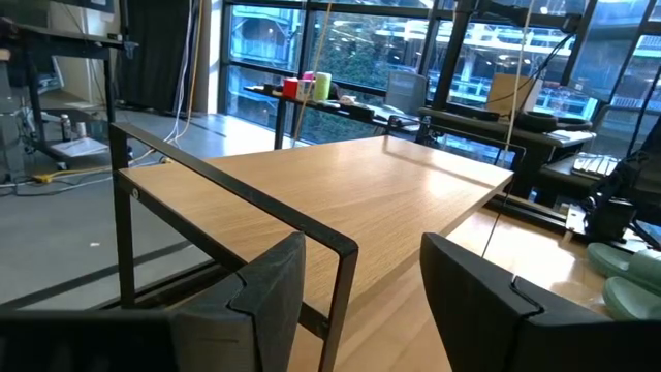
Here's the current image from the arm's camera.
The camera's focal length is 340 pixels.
(1) Can you tell how far pixel (101, 268) is from the camera (centimetres)?
Solution: The range from the camera to pixel (101, 268) is 160 centimetres.
(2) Can you tell how far pixel (209, 146) is from the camera (centimetres)?
Solution: The range from the camera to pixel (209, 146) is 334 centimetres.
(3) Can you tell how far pixel (52, 152) is from the camera (centimetres)?
Solution: The range from the camera to pixel (52, 152) is 248 centimetres.
(4) Can you tell how far pixel (421, 85) is from the camera (centimetres)?
Solution: The range from the camera to pixel (421, 85) is 311 centimetres.
(5) Can you tell how far pixel (113, 59) is from the camera (centimetres)?
Solution: The range from the camera to pixel (113, 59) is 285 centimetres.
(6) Can you tell how far pixel (98, 219) is from the camera (centimetres)?
Solution: The range from the camera to pixel (98, 219) is 198 centimetres.
(7) Distance of pixel (101, 268) relative to pixel (98, 219) (centimetres)?
Solution: The distance from pixel (98, 219) to pixel (101, 268) is 52 centimetres.
